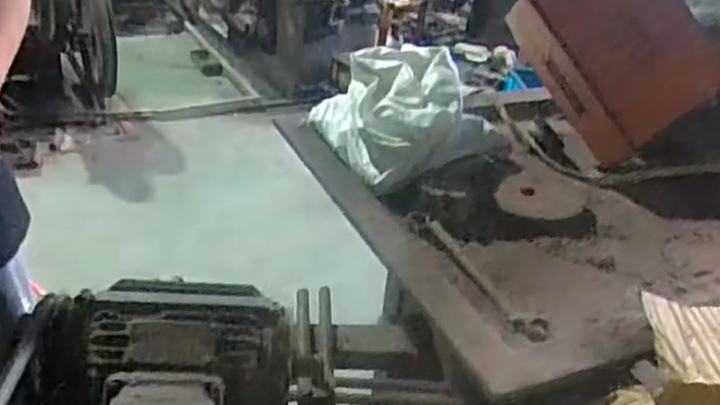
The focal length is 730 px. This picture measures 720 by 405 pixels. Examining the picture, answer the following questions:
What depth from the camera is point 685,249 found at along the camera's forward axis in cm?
110.7

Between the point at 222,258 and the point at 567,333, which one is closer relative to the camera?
the point at 567,333

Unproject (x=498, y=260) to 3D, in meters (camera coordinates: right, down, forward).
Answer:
(0.203, 0.085, 1.071)

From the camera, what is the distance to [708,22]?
1.288 m

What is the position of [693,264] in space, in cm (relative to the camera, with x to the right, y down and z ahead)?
(50.0, 9.2, 109.6)

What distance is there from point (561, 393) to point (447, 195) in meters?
0.365

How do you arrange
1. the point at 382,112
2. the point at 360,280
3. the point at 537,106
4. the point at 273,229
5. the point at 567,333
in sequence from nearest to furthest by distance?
1. the point at 567,333
2. the point at 382,112
3. the point at 537,106
4. the point at 360,280
5. the point at 273,229

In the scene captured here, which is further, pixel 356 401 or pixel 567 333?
pixel 356 401

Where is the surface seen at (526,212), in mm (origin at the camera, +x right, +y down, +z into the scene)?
(264, 16, 1155)

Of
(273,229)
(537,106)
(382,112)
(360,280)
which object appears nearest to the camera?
(382,112)

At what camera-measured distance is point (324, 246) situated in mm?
2624

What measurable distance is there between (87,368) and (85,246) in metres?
1.995

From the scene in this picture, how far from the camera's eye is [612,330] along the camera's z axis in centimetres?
89.3

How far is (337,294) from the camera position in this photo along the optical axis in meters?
2.463

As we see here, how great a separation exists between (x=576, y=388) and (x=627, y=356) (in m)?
0.068

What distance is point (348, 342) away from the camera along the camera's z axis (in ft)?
3.458

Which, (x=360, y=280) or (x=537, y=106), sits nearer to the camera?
(x=537, y=106)

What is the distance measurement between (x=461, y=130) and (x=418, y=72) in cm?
13.6

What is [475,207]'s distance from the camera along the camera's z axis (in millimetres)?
1156

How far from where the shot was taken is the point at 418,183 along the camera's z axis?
3.758 feet

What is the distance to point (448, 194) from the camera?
3.677ft

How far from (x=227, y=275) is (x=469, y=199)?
149.6 centimetres

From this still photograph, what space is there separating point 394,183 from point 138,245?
1711mm
